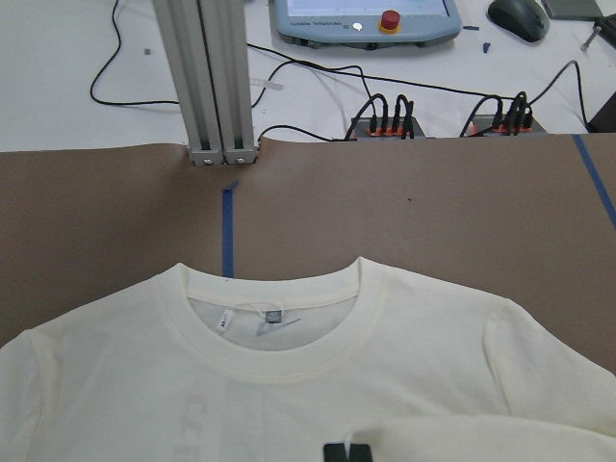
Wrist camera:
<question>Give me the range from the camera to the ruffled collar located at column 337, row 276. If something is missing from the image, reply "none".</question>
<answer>none</answer>
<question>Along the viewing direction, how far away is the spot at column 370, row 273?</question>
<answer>About 412 millimeters</answer>
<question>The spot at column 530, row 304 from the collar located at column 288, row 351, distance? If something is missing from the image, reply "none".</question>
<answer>About 227 millimeters</answer>
